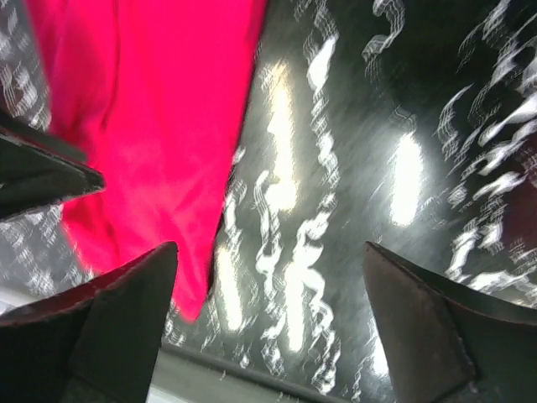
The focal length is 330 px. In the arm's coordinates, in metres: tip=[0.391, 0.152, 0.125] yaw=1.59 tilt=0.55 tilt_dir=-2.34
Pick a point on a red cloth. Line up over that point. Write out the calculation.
Red cloth: at (149, 77)
Going straight down, the gripper lands at: (331, 162)
Gap right in the image ≈ -0.148 m
Gap up in the image ≈ 0.056 m
Image right, in the arm's axes = (cos(yaw), sin(yaw)) = (cos(1.59), sin(1.59)) = (-0.019, 1.000)
Image up, in the arm's axes = (-sin(yaw), cos(yaw)) = (-1.000, -0.019)
Move = gap right × image right + gap up × image up = -0.148 × (-0.019, 1.000) + 0.056 × (-1.000, -0.019) = (-0.053, -0.149) m
Target = tip + move = (0.391, 0.152) + (-0.053, -0.149) = (0.338, 0.003) m
Distance to move = √((-0.053)² + (-0.149)²) = 0.158 m
Lined up already (within 0.02 m)? 0.158 ≥ 0.02, so no
